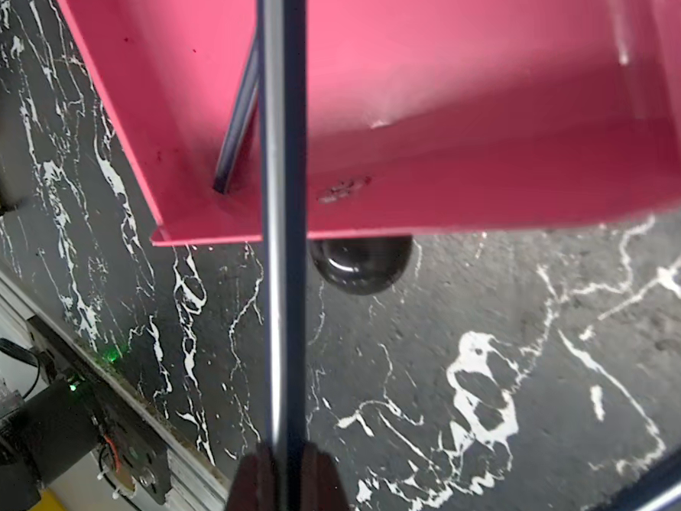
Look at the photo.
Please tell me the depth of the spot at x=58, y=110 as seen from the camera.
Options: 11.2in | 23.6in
11.2in
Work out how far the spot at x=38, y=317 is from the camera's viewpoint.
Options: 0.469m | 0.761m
0.469m
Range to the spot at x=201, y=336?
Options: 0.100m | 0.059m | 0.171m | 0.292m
0.292m
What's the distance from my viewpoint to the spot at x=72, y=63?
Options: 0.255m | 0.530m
0.255m
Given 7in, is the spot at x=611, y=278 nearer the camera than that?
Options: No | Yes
Yes
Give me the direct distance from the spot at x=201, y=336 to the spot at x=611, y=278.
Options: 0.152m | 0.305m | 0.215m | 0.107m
0.215m
